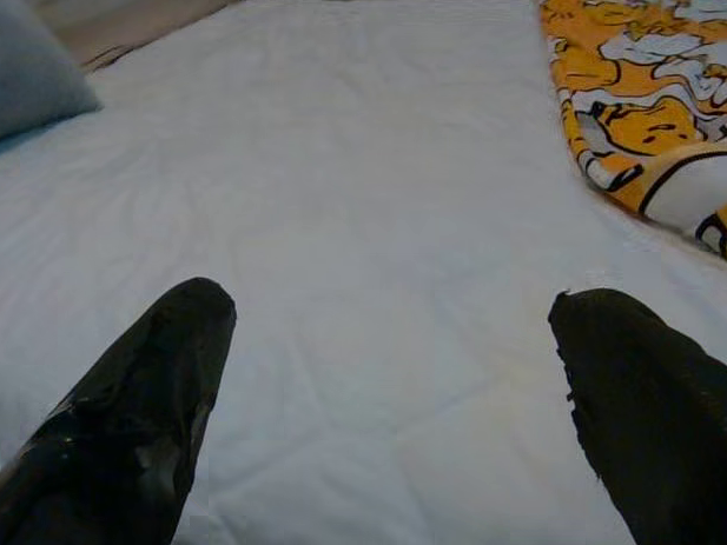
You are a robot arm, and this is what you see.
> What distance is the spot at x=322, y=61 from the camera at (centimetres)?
77.8 cm from the camera.
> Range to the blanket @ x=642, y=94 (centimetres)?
It's about 59.4 cm away.
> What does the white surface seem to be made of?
Fabric, like a bed sheet
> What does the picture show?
Two dark gripper fingers reach over a white, slightly wrinkled sheet, with a colourful printed cloth at the upper right and a grey-blue cushion-like item at the upper left.
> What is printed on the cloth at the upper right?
Cartoon figures with black outlines
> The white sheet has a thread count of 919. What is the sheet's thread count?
919
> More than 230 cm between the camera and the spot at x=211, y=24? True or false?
false
